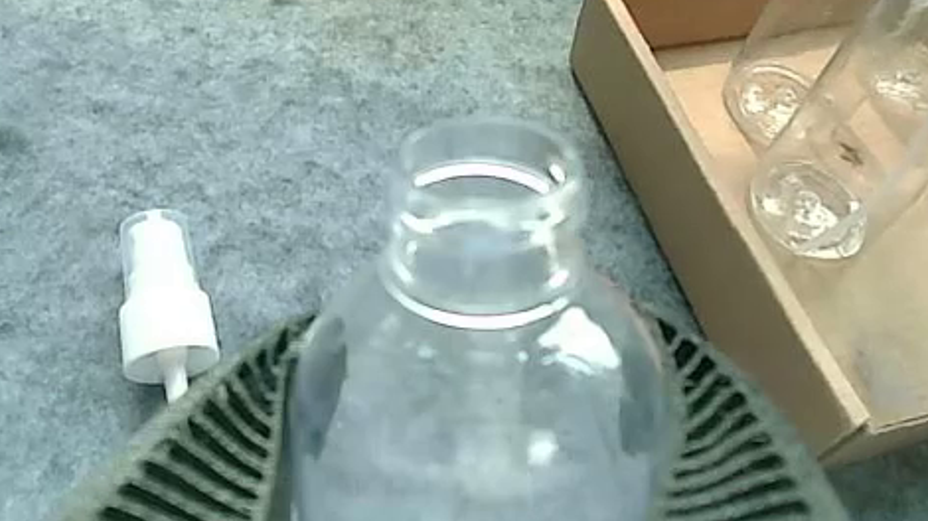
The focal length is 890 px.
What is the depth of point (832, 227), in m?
0.269
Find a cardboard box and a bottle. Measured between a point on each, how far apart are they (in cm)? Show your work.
Cardboard box: at (909, 342), depth ~ 26.2 cm
Bottle: at (482, 415), depth ~ 9.5 cm
Gap across the image ~ 13.3 cm
Depth gap = 26.2 - 9.5 = 16.7 cm
Total distance = sqrt(gap across the image**2 + depth gap**2) = sqrt(13.3**2 + 16.7**2) = 21.3 cm
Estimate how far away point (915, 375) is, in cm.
25.6
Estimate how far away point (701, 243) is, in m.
0.246
